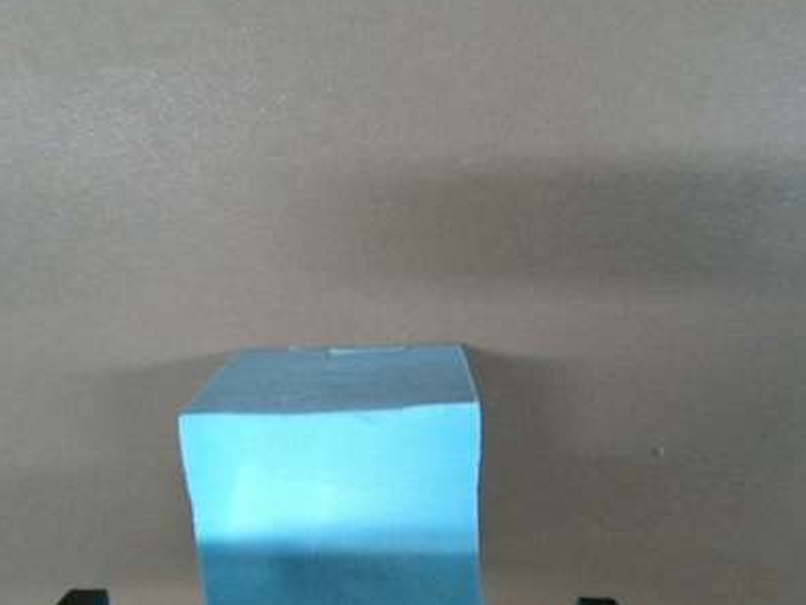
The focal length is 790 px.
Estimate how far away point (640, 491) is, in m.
0.225
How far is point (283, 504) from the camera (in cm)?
15.4
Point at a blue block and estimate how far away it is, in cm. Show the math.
Pixel: (330, 459)
Opposite edges: (194, 513), (477, 505)
Apparent span = sqrt((477 - 194)**2 + (513 - 505)**2) = 283 px
Real span ~ 5.6 cm
Distance = focal length * real span / apparent span = 790 * 5.6 / 283 = 15.6 cm
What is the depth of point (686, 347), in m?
0.217
